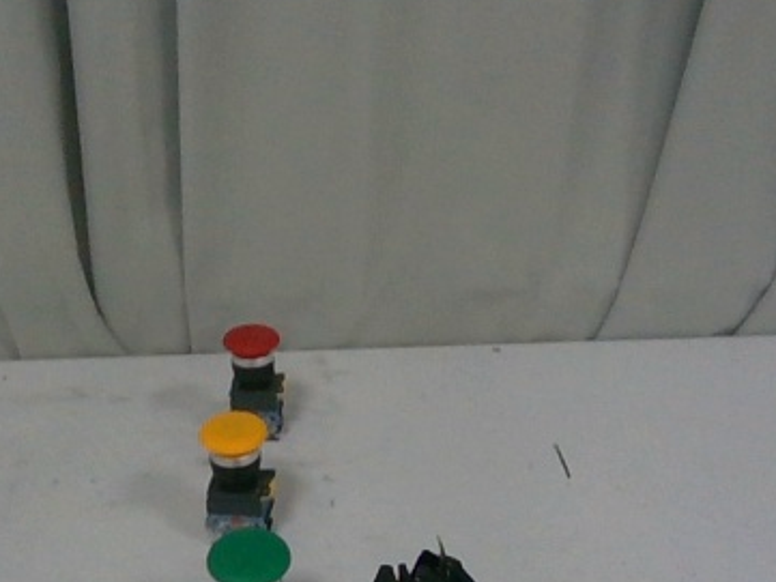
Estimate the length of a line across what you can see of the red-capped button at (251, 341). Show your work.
True span ≈ 3.6 cm
Opposite edges: (224, 341), (278, 341)
Apparent span = 278 - 224 = 54 px
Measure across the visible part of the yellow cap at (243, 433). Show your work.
True span ≈ 3.8 cm
Opposite edges: (200, 433), (267, 433)
Apparent span = 267 - 200 = 67 px
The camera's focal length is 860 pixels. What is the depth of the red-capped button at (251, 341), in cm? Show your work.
Distance from the camera = focal length * true span / apparent span = 860 * 3.6 / 54 = 57.3 cm
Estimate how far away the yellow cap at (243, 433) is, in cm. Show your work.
Distance from the camera = focal length * true span / apparent span = 860 * 3.8 / 67 = 48.8 cm
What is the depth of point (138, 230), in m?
0.627
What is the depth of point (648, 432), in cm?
59.5
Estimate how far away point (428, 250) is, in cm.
64.6
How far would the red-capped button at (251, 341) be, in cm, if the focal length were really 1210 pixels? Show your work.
Distance from the camera = focal length * true span / apparent span = 1210 * 3.6 / 54 = 80.7 cm
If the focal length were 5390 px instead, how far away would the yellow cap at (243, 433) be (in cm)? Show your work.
Distance from the camera = focal length * true span / apparent span = 5390 * 3.8 / 67 = 305.7 cm
